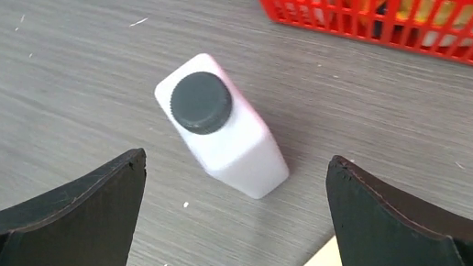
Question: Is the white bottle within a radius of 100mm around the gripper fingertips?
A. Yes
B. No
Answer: A.

